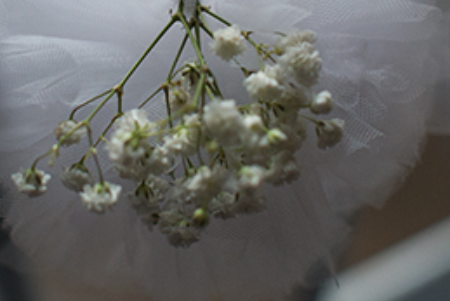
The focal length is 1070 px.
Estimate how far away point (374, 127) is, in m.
0.292
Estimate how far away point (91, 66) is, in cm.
28.1
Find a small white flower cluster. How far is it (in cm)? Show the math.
Pixel: (204, 134)
Edges: (26, 193), (318, 75)
Size in the image = √((318 - 26)² + (193 - 75)²) = 315 px
Physical size ≈ 7.6 cm
Depth = focal length × physical size / size in the image = 1070 × 7.6 / 315 = 25.8 cm
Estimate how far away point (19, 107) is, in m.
0.287
